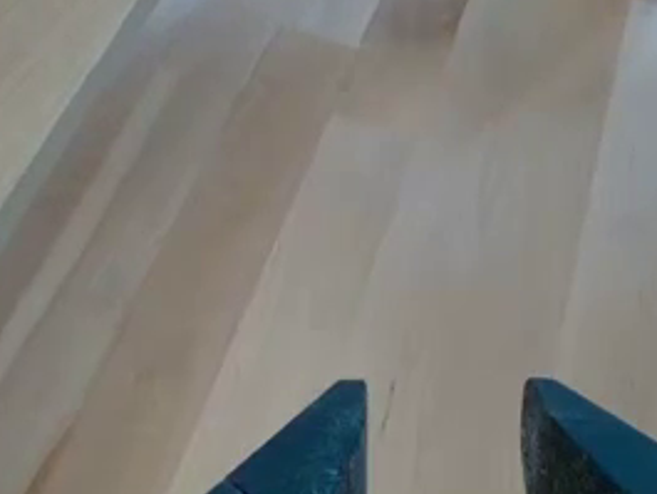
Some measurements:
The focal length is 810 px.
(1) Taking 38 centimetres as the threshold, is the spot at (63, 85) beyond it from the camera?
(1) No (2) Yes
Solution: (1) No
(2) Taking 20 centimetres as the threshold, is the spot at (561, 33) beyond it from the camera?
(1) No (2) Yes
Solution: (2) Yes
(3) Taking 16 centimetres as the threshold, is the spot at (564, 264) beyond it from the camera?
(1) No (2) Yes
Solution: (2) Yes
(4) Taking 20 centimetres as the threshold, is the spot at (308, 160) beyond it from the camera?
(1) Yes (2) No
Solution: (1) Yes
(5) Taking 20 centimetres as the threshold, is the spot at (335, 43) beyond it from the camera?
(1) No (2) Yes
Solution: (2) Yes
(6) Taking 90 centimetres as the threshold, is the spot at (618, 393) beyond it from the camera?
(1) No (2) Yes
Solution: (1) No
